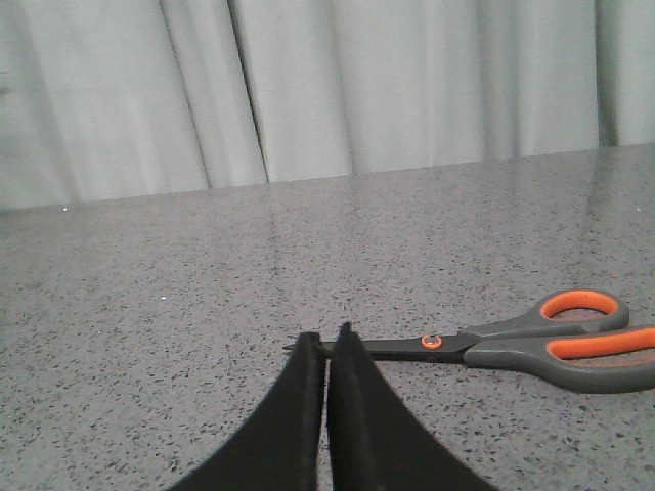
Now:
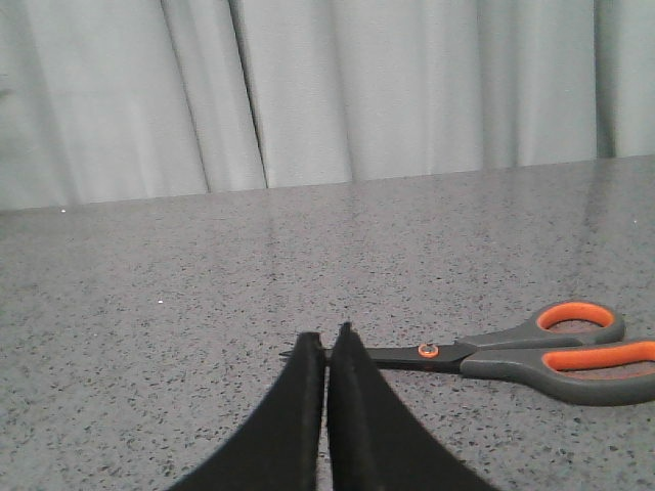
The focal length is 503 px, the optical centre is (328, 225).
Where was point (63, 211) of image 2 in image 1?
[65, 209]
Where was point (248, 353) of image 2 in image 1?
[251, 347]
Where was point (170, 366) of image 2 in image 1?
[174, 362]
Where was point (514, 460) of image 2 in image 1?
[520, 449]
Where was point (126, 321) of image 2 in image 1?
[129, 318]
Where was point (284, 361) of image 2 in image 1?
[286, 356]
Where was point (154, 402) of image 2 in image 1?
[158, 398]
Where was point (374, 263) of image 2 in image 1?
[375, 255]
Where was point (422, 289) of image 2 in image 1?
[424, 281]
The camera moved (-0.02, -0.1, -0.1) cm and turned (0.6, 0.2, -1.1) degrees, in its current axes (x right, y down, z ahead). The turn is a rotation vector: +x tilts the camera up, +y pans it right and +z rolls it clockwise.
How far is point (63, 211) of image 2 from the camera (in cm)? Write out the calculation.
Match in image 1: (65, 209)
Lens distortion: small
With the camera's turn undone = (65, 209) rotated by (-0.6, -0.2, 1.1) degrees = (63, 209)
Disparity in y = 209 - 211 = -2 px, too small to triangulate
Estimated depth ~ 60.1 cm
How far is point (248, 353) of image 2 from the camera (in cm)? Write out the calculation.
Match in image 1: (251, 347)
Lens distortion: small
With the camera's turn undone = (251, 347) rotated by (-0.6, -0.2, 1.1) degrees = (247, 351)
Disparity in y = 351 - 353 = -2 px, too small to triangulate
Estimated depth ~ 29.3 cm
